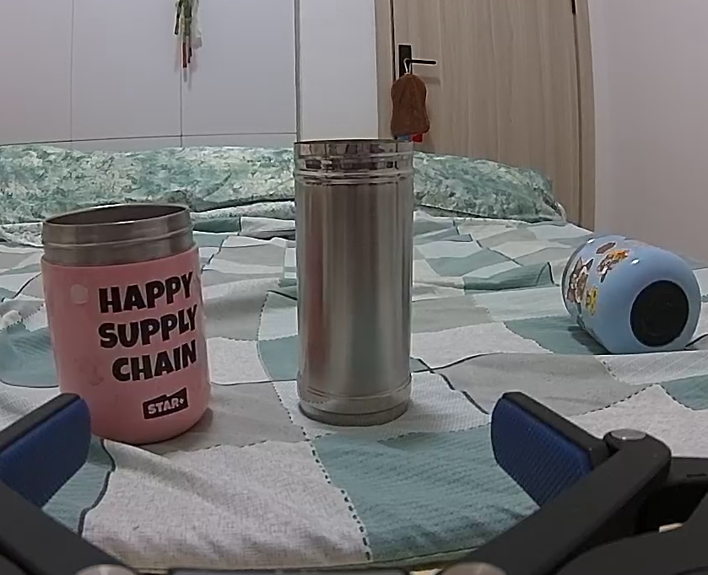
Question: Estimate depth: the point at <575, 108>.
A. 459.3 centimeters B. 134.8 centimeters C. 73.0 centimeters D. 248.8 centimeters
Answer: D. 248.8 centimeters

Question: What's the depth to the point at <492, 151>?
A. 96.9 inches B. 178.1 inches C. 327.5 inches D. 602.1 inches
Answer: A. 96.9 inches

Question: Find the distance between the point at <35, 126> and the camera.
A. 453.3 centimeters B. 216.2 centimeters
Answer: B. 216.2 centimeters

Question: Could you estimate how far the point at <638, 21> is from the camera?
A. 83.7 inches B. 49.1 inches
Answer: A. 83.7 inches

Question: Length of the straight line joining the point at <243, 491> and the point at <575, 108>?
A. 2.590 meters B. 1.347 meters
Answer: A. 2.590 meters

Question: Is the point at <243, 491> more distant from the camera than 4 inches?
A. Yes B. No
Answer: A. Yes

